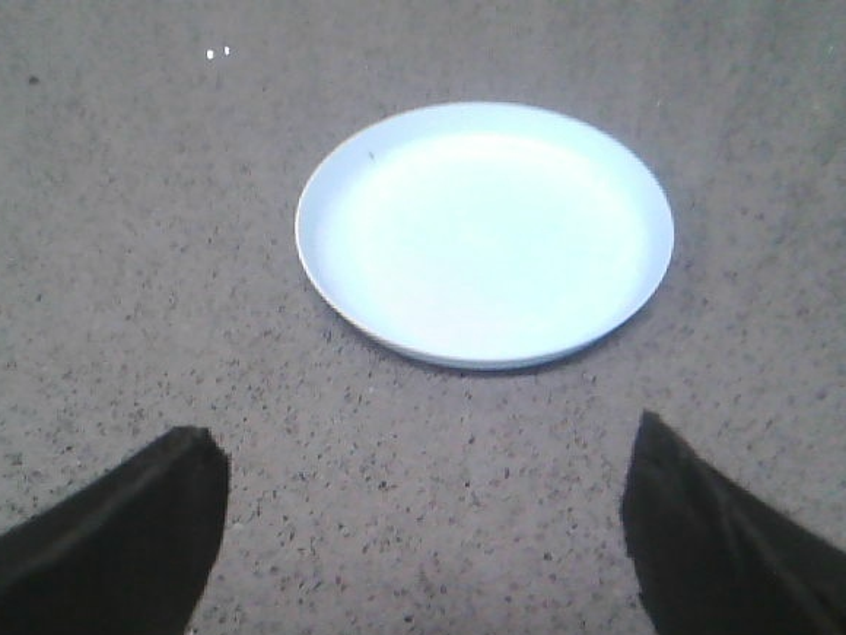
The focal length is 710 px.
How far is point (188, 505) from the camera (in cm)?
9.8
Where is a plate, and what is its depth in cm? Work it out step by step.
Position in the image: (482, 234)
Endpoints: (296, 235), (673, 235)
Apparent span = 673 - 296 = 377 px
Actual span ~ 18.0 cm
Depth = focal length * actual span / apparent span = 710 * 18.0 / 377 = 33.9 cm
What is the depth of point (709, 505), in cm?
8.8
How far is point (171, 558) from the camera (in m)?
0.093
